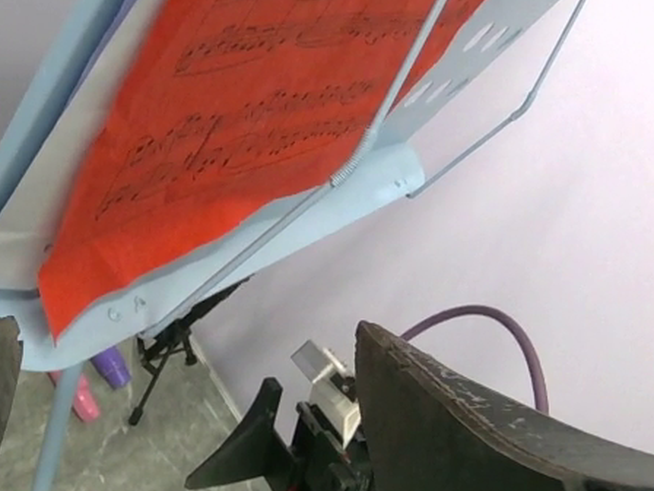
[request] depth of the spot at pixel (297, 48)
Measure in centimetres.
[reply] 17.4 centimetres
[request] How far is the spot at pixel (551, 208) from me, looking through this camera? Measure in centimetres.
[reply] 75.9 centimetres
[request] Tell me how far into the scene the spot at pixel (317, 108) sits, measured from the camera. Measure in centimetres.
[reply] 22.5 centimetres
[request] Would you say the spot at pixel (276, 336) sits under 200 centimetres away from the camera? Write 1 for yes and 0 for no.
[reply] 1
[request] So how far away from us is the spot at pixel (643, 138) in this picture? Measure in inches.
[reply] 28.4 inches
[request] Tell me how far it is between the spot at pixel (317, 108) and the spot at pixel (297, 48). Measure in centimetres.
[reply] 5.1 centimetres
